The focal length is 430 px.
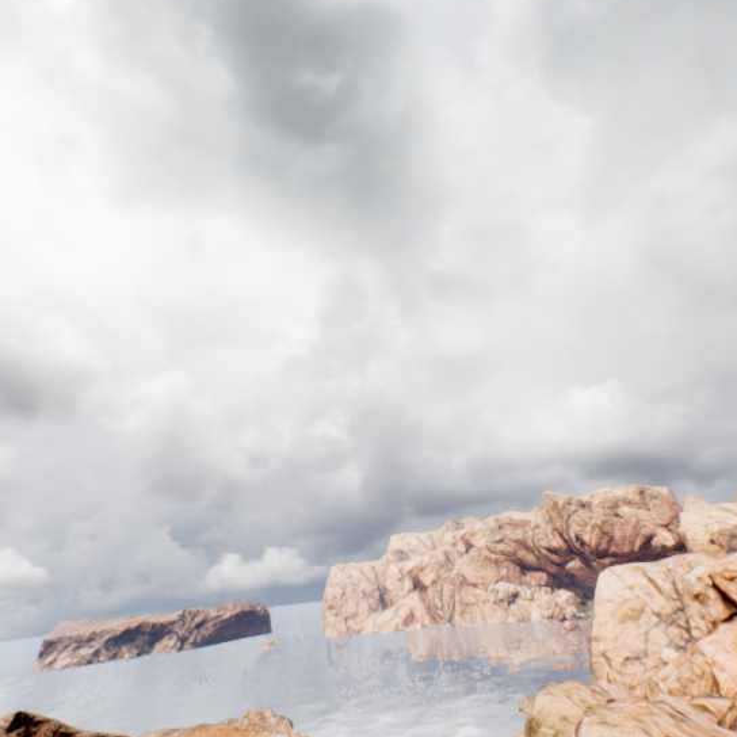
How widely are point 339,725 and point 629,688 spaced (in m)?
48.9

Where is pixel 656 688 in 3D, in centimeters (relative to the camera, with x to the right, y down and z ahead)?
(4214, 4660, 6778)

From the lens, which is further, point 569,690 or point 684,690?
point 684,690

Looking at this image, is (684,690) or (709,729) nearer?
(709,729)

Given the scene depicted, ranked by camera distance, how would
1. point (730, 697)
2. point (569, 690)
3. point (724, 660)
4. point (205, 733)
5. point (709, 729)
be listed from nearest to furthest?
1. point (709, 729)
2. point (205, 733)
3. point (569, 690)
4. point (730, 697)
5. point (724, 660)

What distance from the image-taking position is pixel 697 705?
45.6 metres

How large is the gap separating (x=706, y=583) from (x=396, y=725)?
55522 millimetres

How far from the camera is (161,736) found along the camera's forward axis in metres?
53.3

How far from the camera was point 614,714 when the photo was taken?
1185 inches

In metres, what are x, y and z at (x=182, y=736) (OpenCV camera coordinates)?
(-16.95, 32.70, 40.30)

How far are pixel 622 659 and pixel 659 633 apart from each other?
802 centimetres

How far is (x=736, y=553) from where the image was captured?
2707 inches

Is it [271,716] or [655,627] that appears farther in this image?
[655,627]

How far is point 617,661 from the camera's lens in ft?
269

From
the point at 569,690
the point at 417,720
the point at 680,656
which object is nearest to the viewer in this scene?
the point at 569,690

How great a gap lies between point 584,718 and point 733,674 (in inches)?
1936

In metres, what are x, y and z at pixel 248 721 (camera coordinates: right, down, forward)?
(-16.13, 46.09, 59.37)

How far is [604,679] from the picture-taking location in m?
77.9

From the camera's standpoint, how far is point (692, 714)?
112 ft

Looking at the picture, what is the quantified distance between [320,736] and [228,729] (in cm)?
4297

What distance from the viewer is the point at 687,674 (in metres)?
65.2

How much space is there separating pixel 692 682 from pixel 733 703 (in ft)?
117

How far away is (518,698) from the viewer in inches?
3288
